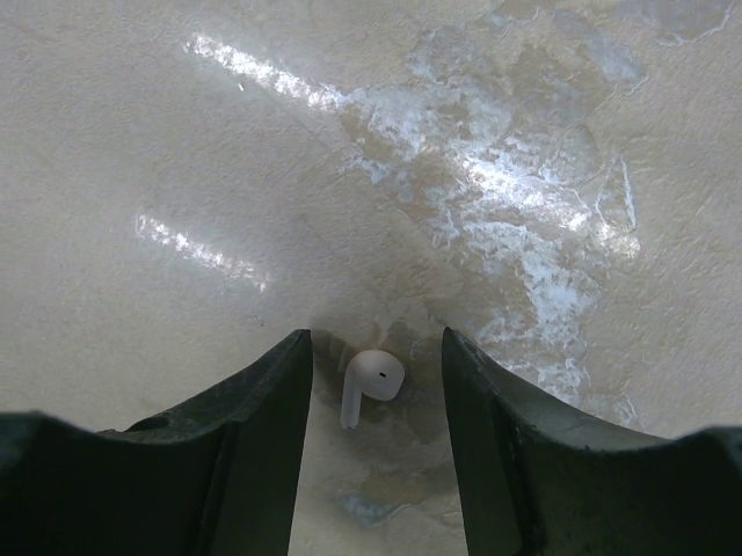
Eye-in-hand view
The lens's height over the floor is 146 millimeters.
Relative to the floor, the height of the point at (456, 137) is 0 millimeters.
